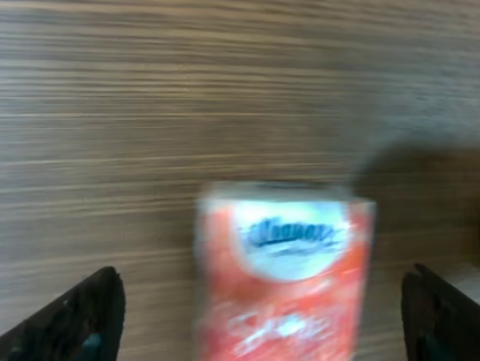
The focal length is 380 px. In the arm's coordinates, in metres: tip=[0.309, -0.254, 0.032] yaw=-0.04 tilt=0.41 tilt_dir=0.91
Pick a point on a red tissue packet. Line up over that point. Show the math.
Red tissue packet: pixel (282, 269)
Where the gripper would land: (248, 260)
Error right in the picture: about 0.010 m
Error up in the picture: about -0.004 m
Picture right, in the arm's axes = (cos(yaw), sin(yaw)) = (cos(-0.04), sin(-0.04)) = (0.999, -0.040)
Picture up, in the arm's axes = (-sin(yaw), cos(yaw)) = (0.040, 0.999)
Move = error right * picture right + error up * picture up = 0.010 * (0.999, -0.040) + (-0.004) * (0.040, 0.999) = (0.010, -0.004) m
Goal = tip + move = (0.309, -0.254) + (0.010, -0.004) = (0.319, -0.258) m
Length of the move = sqrt(0.010^2 + (-0.004)^2) = 0.011 m
Lined up before the move (within 0.02 m)? 0.011 < 0.02, so yes
